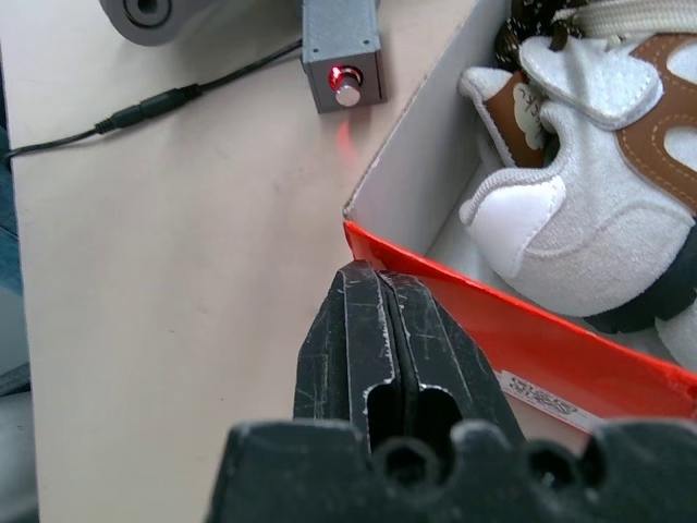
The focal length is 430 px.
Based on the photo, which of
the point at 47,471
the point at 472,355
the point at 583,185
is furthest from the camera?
the point at 47,471

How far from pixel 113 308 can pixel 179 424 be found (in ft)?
0.216

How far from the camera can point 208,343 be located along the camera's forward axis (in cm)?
18.2

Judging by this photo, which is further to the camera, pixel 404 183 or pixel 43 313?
pixel 43 313

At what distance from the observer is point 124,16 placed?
20.2 cm

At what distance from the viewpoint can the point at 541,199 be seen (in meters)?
0.118

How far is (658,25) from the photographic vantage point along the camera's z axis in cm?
12.2

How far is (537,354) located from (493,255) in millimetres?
38

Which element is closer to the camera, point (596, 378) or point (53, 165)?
point (596, 378)

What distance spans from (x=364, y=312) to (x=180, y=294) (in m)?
0.145

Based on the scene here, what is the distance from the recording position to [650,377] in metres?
0.085

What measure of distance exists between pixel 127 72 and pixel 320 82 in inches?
5.58

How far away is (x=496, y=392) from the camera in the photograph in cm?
6.2

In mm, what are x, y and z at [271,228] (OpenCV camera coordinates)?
(-34, -14, 203)

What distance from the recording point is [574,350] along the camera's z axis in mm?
92

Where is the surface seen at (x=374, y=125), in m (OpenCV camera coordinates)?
(0.015, -0.067, 0.217)

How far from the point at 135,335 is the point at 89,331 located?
0.079 ft

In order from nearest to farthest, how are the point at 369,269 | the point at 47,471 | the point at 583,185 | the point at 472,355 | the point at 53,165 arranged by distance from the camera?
the point at 472,355 → the point at 369,269 → the point at 583,185 → the point at 47,471 → the point at 53,165

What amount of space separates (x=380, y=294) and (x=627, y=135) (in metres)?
0.086

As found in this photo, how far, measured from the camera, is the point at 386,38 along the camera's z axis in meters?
0.241

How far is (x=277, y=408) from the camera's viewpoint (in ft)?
0.541

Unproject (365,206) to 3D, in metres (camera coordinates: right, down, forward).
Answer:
(0.006, -0.014, 0.122)

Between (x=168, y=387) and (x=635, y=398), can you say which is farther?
(x=168, y=387)
